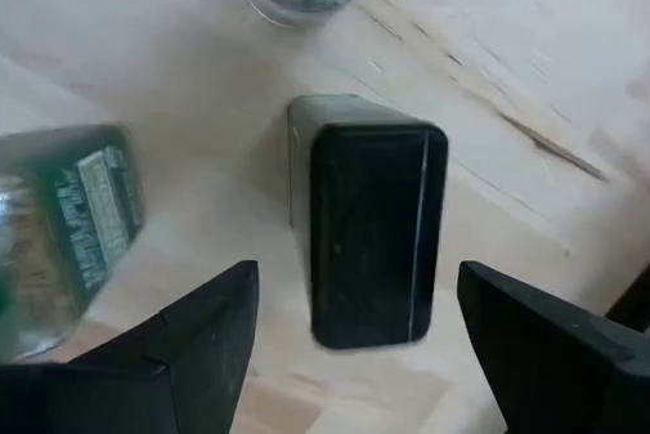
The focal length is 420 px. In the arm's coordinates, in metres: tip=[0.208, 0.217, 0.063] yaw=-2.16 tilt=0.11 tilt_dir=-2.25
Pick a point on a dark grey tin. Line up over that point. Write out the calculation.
Dark grey tin: at (372, 231)
Spot straight below the gripper: (363, 277)
Error right in the image ≈ 0.000 m
Error up in the image ≈ 0.017 m
Image right, in the arm's axes = (cos(yaw), sin(yaw)) = (cos(-2.16), sin(-2.16)) = (-0.556, -0.831)
Image up, in the arm's axes = (-sin(yaw), cos(yaw)) = (0.831, -0.556)
Move = error right × image right + error up × image up = 0.000 × (-0.556, -0.831) + 0.017 × (0.831, -0.556) = (0.014, -0.009) m
Goal = tip + move = (0.208, 0.217) + (0.014, -0.009) = (0.222, 0.208) m
Distance to move = √(0.014² + (-0.009)²) = 0.017 m
Lined up before the move (within 0.02 m)? 0.017 < 0.02, so yes
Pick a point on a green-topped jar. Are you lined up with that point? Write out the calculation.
Green-topped jar: at (18, 263)
Spot straight below the gripper: (363, 277)
Error right in the image ≈ -0.074 m
Error up in the image ≈ 0.015 m
Image right, in the arm's axes = (cos(yaw), sin(yaw)) = (cos(-2.16), sin(-2.16)) = (-0.556, -0.831)
Image up, in the arm's axes = (-sin(yaw), cos(yaw)) = (0.831, -0.556)
Move = error right × image right + error up × image up = -0.074 × (-0.556, -0.831) + 0.015 × (0.831, -0.556) = (0.054, 0.053) m
Goal = tip + move = (0.208, 0.217) + (0.054, 0.053) = (0.262, 0.270) m
Distance to move = √(0.054² + 0.053²) = 0.076 m
Lined up (within 0.02 m)? 0.076 ≥ 0.02, so no
